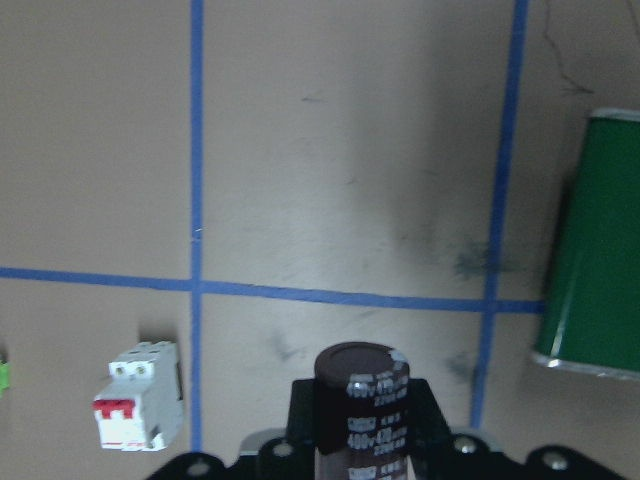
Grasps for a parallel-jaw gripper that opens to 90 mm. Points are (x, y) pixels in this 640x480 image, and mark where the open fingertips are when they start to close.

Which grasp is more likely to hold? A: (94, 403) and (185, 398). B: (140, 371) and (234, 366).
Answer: A

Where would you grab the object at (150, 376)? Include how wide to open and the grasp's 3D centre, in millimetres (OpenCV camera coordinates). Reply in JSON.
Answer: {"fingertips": [[92, 410], [188, 396]], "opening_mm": 84, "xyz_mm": [-147, 131, 366]}

